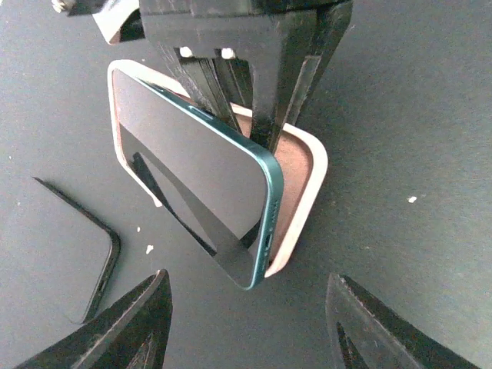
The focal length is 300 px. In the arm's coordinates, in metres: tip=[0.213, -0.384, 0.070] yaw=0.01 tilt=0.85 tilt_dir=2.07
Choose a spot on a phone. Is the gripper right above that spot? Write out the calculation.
Phone: at (217, 181)
Going straight down, the gripper lands at: (309, 284)
Error right in the image ≈ -0.020 m
Error up in the image ≈ 0.042 m
Image right, in the arm's axes = (cos(yaw), sin(yaw)) = (cos(0.01), sin(0.01)) = (1.000, 0.010)
Image up, in the arm's axes = (-sin(yaw), cos(yaw)) = (-0.010, 1.000)
Move = error right · image right + error up · image up = -0.020 · (1.000, 0.010) + 0.042 · (-0.010, 1.000) = (-0.020, 0.042) m
Target = tip + move = (0.213, -0.384) + (-0.020, 0.042) = (0.193, -0.342) m
Distance to move = √((-0.020)² + 0.042²) = 0.047 m
Lined up (within 0.02 m)? 0.047 ≥ 0.02, so no
